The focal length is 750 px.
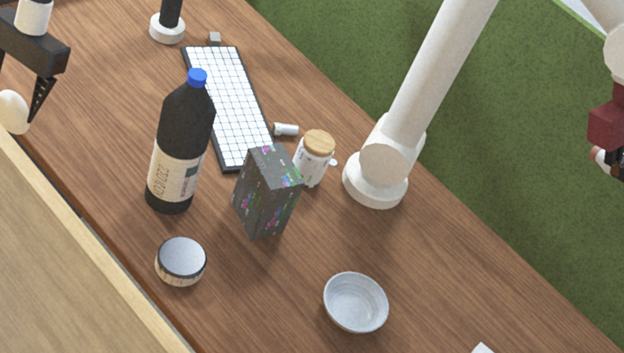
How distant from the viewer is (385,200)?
149.3 centimetres

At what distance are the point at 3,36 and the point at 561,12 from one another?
1.025m

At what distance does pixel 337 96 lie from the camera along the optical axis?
5.589 feet

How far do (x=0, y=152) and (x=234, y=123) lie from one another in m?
0.635

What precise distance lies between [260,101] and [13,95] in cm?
52.7

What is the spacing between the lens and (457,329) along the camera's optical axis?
1380 mm

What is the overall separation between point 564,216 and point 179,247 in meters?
0.871

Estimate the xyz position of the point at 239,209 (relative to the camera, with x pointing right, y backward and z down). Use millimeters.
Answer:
(-135, -1390, 62)

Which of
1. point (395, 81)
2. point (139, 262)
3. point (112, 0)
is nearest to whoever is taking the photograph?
point (139, 262)

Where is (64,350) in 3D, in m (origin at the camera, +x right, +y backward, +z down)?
(-0.362, -1.090, 0.254)

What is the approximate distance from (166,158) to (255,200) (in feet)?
0.580

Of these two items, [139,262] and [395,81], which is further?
[395,81]

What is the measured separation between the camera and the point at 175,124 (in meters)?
1.186

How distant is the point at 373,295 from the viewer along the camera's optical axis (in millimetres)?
1352

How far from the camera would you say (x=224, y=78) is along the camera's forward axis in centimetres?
160.7

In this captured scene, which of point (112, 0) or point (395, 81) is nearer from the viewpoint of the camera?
point (112, 0)

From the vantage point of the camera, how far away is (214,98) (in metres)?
1.558

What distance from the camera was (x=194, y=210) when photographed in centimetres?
138.0

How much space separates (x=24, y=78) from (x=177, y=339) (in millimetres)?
837

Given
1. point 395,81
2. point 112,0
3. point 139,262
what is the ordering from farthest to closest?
1. point 395,81
2. point 112,0
3. point 139,262

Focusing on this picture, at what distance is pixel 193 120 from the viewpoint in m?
1.184

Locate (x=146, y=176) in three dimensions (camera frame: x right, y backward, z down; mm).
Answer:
(-309, -1398, 0)
